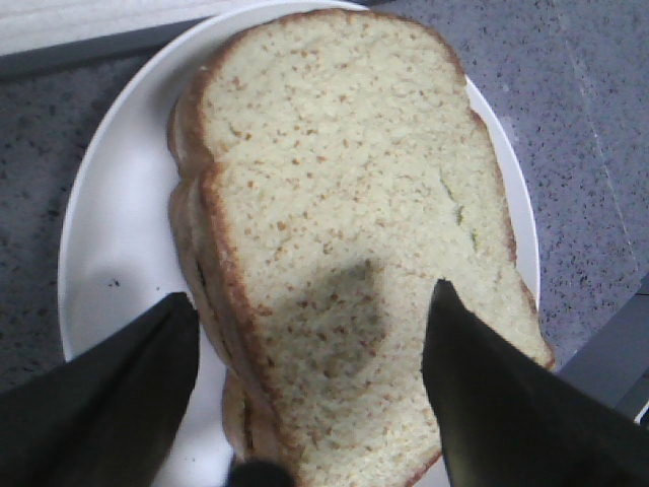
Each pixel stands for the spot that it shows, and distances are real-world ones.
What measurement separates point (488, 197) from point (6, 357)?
0.505 ft

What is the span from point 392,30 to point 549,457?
0.13 meters

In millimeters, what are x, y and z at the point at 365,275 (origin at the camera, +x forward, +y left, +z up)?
(142, -11, -16)

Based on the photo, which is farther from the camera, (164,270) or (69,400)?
(164,270)

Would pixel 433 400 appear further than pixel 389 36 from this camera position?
No

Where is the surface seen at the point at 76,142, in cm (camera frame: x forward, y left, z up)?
(14.5, 7.2, 2.3)

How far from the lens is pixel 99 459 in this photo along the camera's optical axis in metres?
0.07

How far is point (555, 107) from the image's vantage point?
0.27 metres

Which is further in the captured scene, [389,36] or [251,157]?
[389,36]

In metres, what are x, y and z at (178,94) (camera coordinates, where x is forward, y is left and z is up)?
(0.150, 0.044, 0.038)

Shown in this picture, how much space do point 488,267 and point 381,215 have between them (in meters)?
0.05

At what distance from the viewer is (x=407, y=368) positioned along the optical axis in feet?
0.48

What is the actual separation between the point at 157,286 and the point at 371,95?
86mm

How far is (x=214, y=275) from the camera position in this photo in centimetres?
12.7

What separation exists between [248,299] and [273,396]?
2.5 centimetres

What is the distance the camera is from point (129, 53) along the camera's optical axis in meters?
0.15

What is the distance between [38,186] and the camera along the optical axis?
139mm

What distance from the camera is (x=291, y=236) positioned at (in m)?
0.13

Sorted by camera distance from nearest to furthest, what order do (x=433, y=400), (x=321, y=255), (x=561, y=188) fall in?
(x=433, y=400)
(x=321, y=255)
(x=561, y=188)

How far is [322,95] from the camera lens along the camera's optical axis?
140 millimetres

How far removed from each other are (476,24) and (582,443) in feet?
0.71

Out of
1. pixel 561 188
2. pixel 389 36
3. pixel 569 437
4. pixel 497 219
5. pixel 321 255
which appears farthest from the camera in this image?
pixel 561 188

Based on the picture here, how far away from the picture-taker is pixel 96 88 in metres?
0.15
